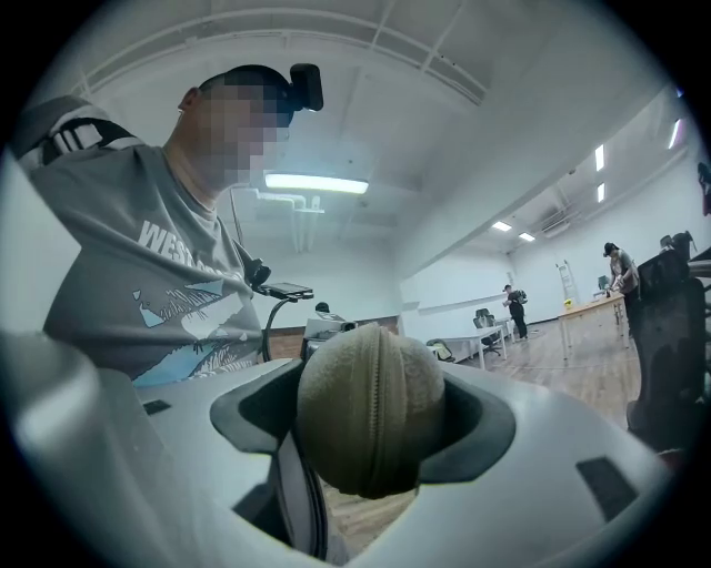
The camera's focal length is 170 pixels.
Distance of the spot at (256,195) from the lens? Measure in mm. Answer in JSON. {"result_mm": 1687}
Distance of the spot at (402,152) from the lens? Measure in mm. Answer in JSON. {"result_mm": 2043}
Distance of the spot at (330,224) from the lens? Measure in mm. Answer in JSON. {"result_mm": 3196}
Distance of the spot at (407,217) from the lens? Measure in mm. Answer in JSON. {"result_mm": 3069}
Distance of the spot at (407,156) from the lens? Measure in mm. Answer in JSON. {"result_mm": 2114}
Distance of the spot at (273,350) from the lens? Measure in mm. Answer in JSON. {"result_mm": 2630}
